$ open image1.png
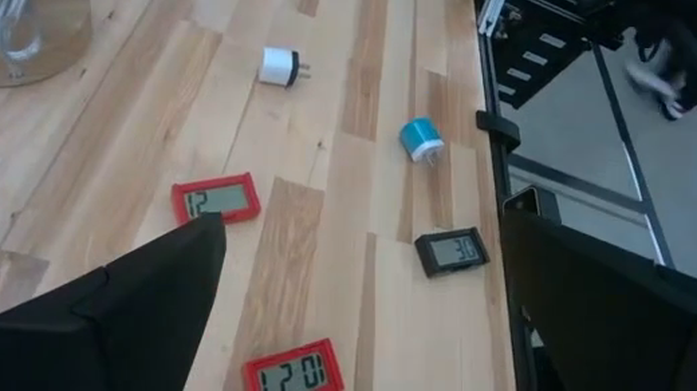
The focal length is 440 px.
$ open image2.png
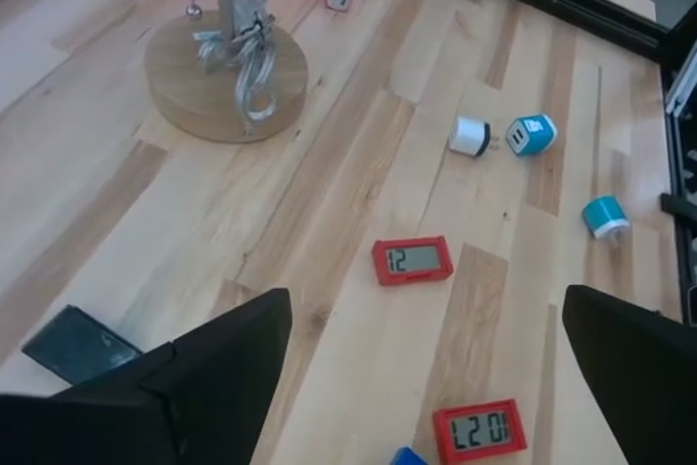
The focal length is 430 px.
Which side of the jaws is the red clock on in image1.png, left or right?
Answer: left
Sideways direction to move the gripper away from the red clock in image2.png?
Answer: left
